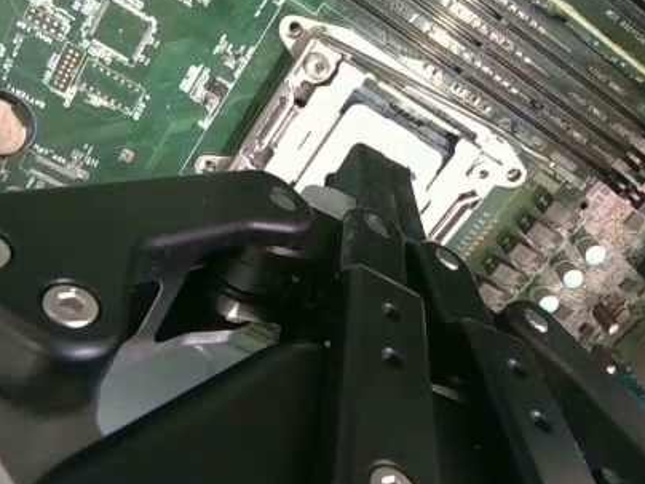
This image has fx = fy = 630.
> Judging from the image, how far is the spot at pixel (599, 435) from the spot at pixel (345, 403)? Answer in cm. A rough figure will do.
5
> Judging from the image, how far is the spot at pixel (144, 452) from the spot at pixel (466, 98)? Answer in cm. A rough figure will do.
18
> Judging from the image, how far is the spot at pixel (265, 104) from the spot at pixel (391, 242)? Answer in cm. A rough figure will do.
11
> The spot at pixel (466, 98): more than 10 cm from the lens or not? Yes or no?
Yes.
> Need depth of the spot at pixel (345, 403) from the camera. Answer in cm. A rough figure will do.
7
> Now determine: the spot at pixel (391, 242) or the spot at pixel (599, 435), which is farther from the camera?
spot at pixel (391, 242)
